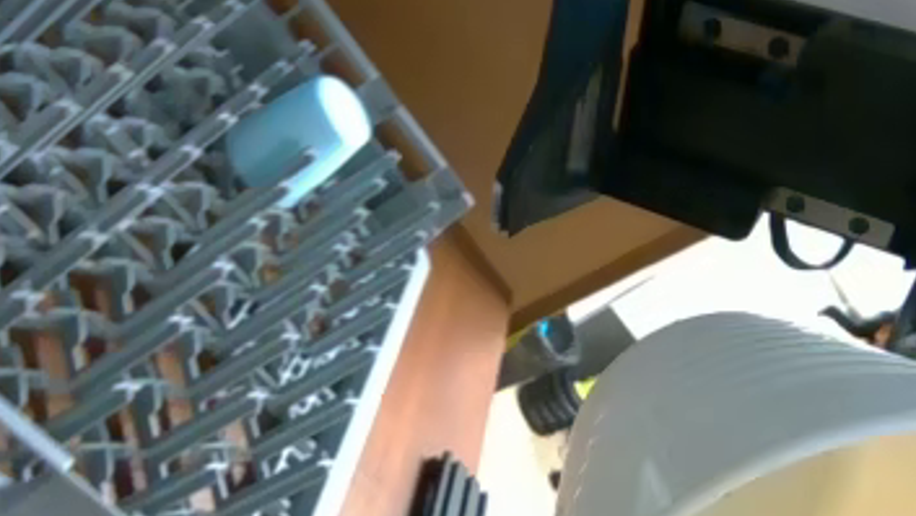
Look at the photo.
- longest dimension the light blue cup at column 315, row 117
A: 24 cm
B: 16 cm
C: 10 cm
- C: 10 cm
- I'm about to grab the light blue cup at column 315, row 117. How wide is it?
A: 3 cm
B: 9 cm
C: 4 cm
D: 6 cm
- D: 6 cm
